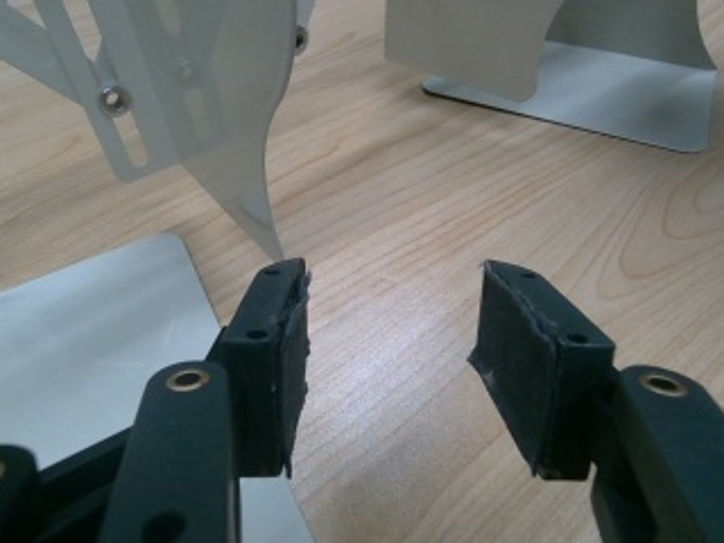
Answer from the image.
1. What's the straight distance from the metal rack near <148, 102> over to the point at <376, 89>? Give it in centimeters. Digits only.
13.6
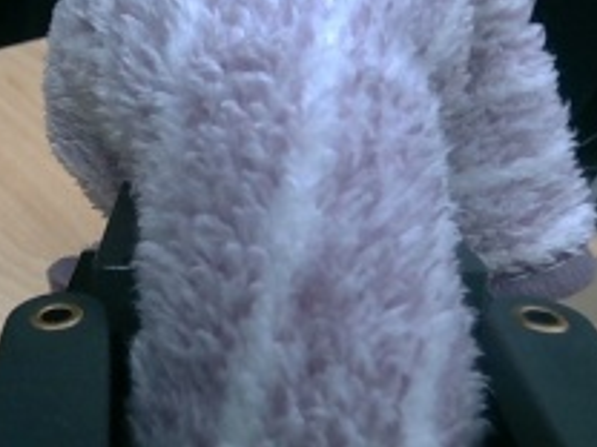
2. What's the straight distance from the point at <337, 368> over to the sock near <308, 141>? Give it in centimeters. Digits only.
2.4
